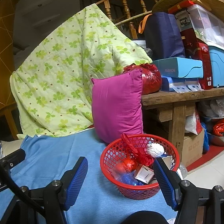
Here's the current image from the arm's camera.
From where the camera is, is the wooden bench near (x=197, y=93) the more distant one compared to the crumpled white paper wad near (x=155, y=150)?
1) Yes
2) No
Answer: 1
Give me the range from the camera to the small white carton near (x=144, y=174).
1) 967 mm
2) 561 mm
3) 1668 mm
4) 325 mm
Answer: 4
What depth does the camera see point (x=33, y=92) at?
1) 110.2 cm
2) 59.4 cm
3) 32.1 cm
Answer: 1
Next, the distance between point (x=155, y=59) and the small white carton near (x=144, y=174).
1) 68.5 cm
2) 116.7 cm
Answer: 1
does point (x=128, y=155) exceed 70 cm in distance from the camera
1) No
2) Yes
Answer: 1
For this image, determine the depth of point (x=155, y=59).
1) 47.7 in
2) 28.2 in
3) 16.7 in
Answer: 2
